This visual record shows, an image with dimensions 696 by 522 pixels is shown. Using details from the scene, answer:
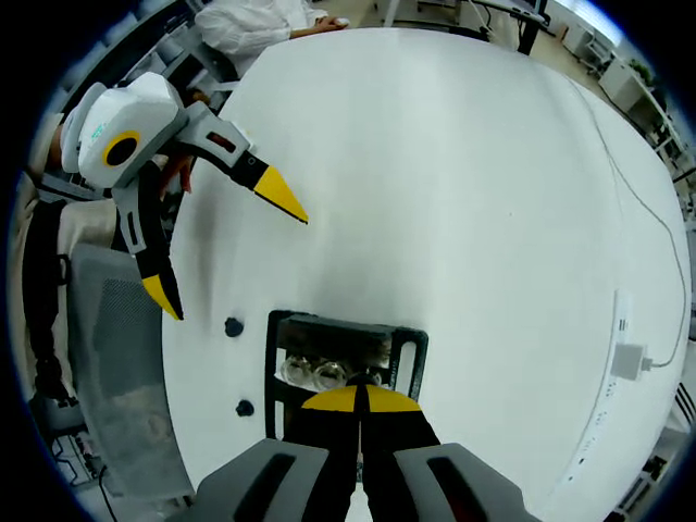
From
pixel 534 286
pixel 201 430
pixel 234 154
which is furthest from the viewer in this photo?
pixel 201 430

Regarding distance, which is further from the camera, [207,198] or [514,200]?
[207,198]

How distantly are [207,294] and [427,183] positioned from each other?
0.823 ft

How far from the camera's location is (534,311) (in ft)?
0.541

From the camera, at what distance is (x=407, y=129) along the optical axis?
198mm

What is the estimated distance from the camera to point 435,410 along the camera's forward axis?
0.170 meters

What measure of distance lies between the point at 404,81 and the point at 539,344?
1.087 feet

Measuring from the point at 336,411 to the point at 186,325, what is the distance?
0.780 feet

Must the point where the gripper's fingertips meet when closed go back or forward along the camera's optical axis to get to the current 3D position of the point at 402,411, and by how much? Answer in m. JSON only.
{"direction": "back", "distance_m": 0.045}

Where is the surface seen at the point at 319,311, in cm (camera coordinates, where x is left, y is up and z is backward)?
(3.4, -2.9, -19.2)

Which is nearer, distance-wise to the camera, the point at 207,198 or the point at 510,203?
the point at 510,203

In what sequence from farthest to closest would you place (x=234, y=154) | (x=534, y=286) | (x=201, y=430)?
(x=201, y=430), (x=534, y=286), (x=234, y=154)

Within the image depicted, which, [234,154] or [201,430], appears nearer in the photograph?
[234,154]

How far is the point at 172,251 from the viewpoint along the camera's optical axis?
8.99 inches

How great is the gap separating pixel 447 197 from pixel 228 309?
235 mm

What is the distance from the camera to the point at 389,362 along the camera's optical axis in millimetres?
137

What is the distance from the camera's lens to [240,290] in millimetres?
205

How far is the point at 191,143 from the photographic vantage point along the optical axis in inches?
4.29

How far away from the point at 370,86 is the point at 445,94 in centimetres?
9.2

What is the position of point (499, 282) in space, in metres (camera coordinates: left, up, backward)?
(-0.122, -0.005, -0.173)

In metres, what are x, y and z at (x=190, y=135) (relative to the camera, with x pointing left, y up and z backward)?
(0.118, 0.100, -0.106)

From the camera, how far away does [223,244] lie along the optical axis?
21.4 cm

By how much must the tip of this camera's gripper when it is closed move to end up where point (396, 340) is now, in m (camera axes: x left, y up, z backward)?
(-0.025, 0.012, -0.048)

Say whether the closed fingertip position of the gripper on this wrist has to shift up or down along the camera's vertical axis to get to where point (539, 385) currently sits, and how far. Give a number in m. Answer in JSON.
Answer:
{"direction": "down", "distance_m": 0.045}

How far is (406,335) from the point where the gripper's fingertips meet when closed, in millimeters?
60

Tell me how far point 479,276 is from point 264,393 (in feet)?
0.727

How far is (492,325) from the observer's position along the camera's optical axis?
17.0cm
